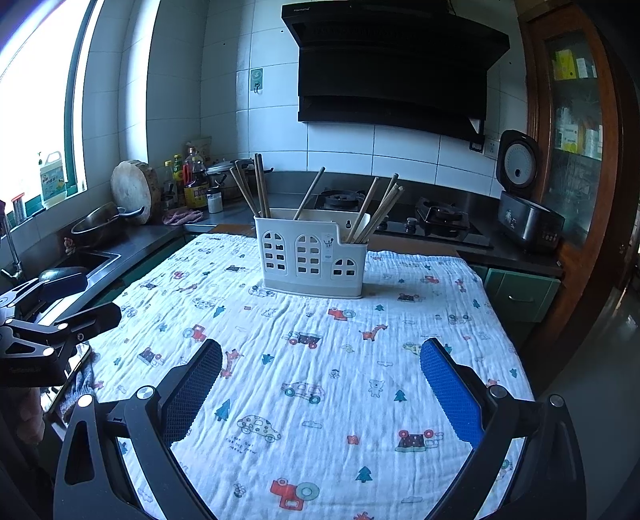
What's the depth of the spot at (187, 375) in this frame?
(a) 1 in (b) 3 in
b
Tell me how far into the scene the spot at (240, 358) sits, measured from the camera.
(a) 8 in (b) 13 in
b
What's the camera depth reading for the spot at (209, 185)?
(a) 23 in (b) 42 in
b
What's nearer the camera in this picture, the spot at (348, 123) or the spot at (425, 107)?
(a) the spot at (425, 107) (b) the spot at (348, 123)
a
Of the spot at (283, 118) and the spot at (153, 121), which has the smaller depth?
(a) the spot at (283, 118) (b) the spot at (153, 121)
b
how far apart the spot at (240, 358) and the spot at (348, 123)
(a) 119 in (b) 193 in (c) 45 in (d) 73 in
c
